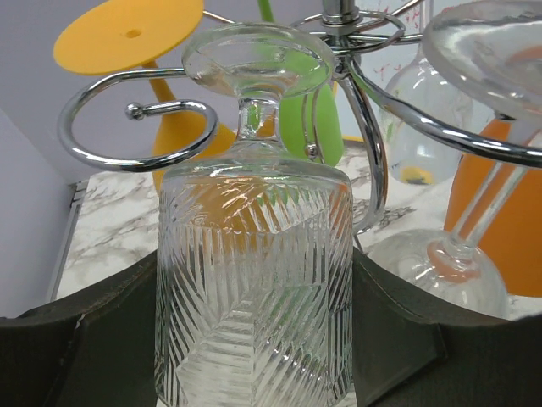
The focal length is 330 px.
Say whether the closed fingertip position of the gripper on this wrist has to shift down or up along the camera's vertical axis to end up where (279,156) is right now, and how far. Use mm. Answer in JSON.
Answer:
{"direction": "up", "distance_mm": 35}

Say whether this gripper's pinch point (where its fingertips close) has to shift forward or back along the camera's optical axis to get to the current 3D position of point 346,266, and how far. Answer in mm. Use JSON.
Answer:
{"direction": "back", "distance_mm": 42}

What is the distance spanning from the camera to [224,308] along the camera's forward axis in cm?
9.3

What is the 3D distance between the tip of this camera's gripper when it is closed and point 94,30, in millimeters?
143

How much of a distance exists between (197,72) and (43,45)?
0.597 metres

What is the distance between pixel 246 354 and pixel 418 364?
0.152ft

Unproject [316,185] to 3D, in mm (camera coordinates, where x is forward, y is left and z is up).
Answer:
(99, -13, 7)

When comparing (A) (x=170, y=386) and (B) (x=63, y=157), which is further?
(B) (x=63, y=157)

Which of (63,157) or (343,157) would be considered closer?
(343,157)

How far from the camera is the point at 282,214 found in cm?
9.4

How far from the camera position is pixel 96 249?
1.789ft

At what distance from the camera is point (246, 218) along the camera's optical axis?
92 millimetres

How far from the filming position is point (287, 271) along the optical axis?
0.310 feet

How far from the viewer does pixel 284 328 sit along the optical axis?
3.70 inches

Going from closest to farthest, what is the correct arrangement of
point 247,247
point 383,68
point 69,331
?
point 69,331 < point 247,247 < point 383,68

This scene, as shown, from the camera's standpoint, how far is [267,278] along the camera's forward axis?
0.305ft

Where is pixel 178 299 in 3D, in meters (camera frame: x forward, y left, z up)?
(0.098, 0.028, -0.027)

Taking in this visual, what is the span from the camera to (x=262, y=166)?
96 mm

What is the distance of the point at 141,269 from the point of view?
11.0cm

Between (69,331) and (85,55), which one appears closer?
(69,331)

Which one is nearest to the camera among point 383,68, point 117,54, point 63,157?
point 117,54

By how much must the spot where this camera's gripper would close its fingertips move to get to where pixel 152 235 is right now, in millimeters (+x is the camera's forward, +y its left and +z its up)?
(395, 192, -26)

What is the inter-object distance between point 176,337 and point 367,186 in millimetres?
471

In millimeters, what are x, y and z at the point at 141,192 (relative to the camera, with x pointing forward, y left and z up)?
(627, 252, 28)

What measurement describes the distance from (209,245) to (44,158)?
730mm

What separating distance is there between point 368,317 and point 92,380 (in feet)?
0.247
